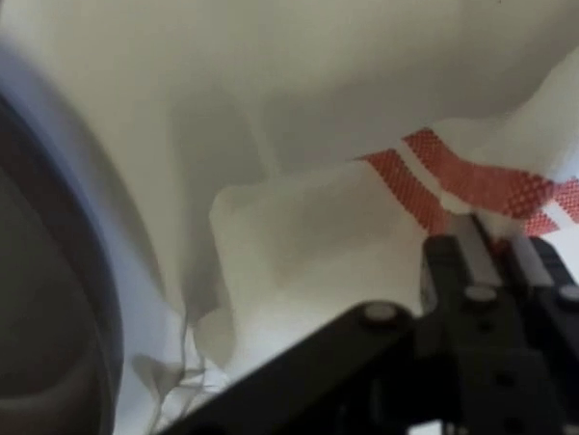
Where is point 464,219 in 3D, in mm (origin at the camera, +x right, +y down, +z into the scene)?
(42, 0, 166)

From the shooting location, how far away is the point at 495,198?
0.546ft

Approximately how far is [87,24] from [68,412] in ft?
0.773

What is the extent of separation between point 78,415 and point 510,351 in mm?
358

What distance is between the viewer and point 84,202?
0.342 metres

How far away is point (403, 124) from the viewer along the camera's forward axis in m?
0.274

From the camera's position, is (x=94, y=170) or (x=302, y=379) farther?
(x=94, y=170)

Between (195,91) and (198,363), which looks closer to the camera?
(195,91)

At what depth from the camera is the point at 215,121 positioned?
0.984 feet

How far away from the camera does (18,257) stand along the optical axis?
0.382 metres

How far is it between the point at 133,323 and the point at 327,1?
201 mm

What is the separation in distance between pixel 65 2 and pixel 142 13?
3.4 cm

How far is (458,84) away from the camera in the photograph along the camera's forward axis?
259 mm

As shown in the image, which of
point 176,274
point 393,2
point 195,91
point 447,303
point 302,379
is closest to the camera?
point 302,379

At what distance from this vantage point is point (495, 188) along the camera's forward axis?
168 mm

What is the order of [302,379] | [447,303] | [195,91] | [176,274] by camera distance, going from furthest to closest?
[176,274], [195,91], [447,303], [302,379]

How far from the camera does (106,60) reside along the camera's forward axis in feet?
0.985

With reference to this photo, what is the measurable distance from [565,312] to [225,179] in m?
0.209

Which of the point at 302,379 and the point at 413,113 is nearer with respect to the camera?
the point at 302,379

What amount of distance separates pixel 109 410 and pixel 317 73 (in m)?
0.187

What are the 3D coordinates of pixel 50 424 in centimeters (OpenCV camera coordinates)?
(-13.9, 12.1, 43.5)

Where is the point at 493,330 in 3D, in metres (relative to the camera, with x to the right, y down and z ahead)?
(0.034, 0.019, 0.117)

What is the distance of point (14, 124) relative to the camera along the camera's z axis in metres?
0.309
